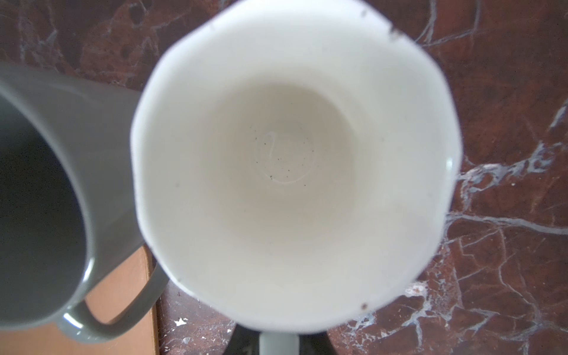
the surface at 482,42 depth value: 14 centimeters
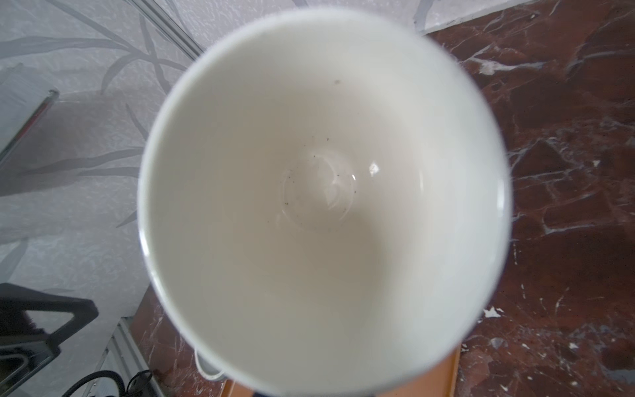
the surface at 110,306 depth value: 60 centimeters
